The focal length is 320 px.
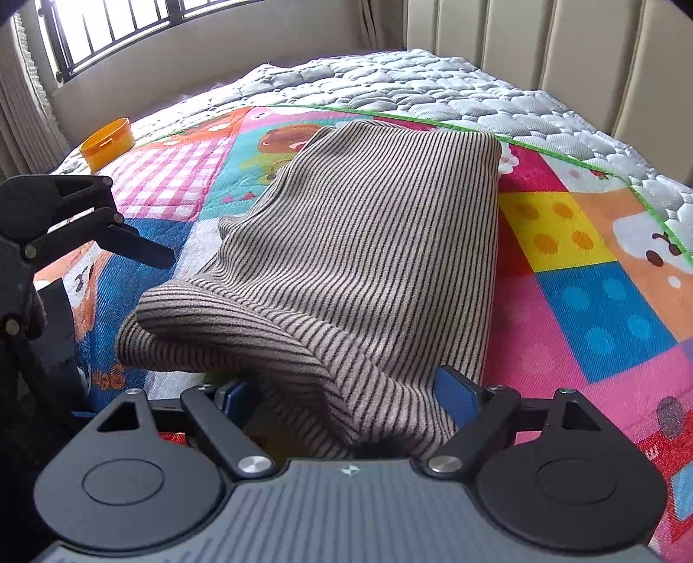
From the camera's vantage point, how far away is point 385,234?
19.5 centimetres

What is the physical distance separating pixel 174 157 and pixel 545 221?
463 millimetres

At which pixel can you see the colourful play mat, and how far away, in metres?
(584,282), 0.204 metres

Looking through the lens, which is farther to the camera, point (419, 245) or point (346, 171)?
point (346, 171)

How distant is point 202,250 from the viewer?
0.847 feet

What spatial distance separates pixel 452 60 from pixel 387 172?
0.665m

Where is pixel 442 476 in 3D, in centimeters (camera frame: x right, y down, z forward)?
(1.8, 3.5, 5.3)

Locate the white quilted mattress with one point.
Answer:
(433, 87)

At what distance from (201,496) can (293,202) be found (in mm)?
216

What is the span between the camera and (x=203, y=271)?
22.2 cm

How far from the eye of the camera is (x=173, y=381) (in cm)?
18.5

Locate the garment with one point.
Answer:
(368, 259)

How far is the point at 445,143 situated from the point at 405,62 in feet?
1.995

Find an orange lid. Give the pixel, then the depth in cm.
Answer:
(108, 143), 43.7 cm

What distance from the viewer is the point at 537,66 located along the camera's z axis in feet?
1.503

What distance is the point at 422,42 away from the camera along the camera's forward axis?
0.735m

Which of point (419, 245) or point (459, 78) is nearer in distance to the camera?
point (419, 245)

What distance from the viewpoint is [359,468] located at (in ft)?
0.176

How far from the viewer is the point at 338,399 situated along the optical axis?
11.1 centimetres

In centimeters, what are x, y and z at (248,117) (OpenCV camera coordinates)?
(-16.0, -27.9, 43.9)

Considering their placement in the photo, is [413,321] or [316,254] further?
[316,254]
